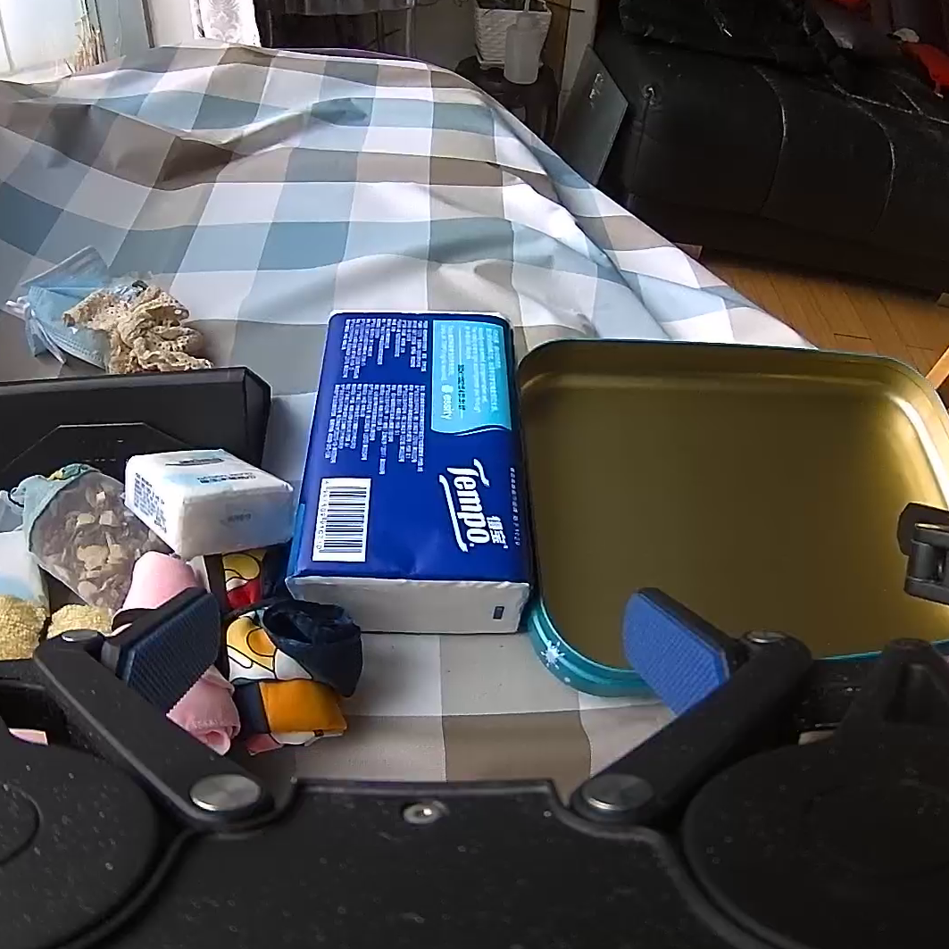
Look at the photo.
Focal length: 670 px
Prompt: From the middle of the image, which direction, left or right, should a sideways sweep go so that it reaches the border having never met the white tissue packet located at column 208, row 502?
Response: right

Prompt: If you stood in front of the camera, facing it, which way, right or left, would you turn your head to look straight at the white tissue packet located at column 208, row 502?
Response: right

